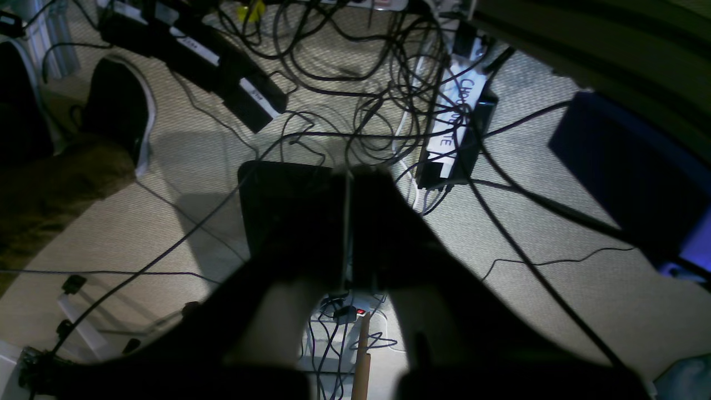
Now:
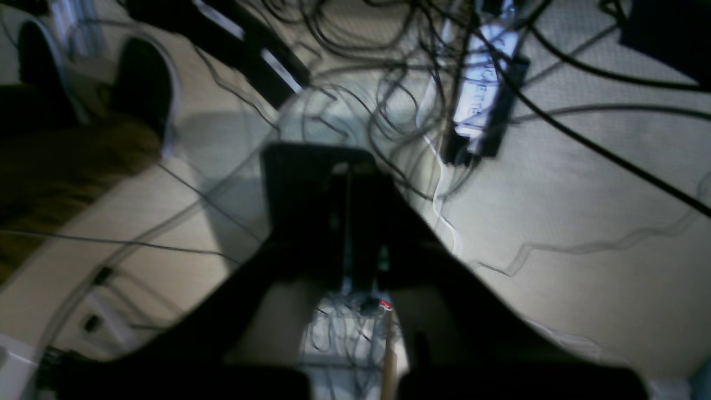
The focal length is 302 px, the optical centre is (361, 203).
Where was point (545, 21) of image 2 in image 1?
[513, 63]
